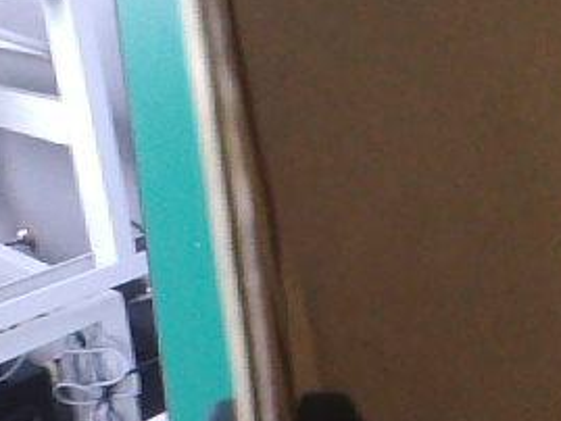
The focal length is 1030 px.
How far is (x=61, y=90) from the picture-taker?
198.5cm

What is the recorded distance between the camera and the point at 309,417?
4.32 inches

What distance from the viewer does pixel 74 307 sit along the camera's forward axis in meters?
2.11

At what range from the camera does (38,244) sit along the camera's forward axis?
8.602 ft

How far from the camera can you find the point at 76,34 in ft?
6.27
